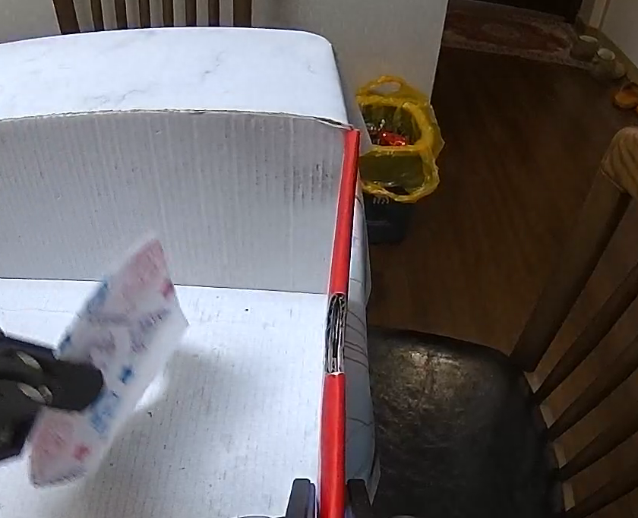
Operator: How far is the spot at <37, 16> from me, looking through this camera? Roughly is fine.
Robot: The camera is 109 centimetres from the spot at <37, 16>.
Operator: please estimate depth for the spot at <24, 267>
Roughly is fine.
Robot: The spot at <24, 267> sits about 28 centimetres away.
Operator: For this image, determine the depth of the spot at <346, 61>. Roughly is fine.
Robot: About 123 centimetres from the camera.
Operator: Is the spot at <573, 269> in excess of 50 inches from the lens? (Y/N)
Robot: N
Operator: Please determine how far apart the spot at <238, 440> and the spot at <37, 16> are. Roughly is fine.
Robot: That's roughly 123 centimetres.
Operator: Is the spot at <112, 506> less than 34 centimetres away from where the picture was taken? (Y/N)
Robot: Y
